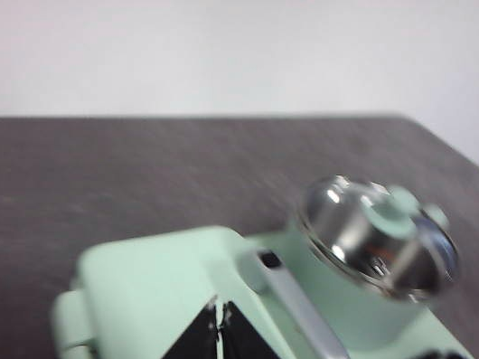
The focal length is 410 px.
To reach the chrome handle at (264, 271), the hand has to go right.
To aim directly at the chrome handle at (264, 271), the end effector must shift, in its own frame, down.
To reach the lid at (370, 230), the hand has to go right.
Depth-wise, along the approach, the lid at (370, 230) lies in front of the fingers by 23.9 centimetres.
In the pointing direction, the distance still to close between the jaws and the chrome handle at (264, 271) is 20.2 centimetres.
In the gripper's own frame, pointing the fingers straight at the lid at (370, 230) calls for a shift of 13.5 centimetres to the right and 7.0 centimetres down.
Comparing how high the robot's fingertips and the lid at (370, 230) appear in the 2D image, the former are lower.
